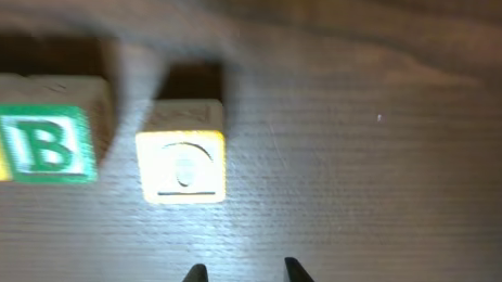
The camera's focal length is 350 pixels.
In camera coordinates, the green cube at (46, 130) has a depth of 0.116 m.
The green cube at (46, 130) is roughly 0.029 m across.
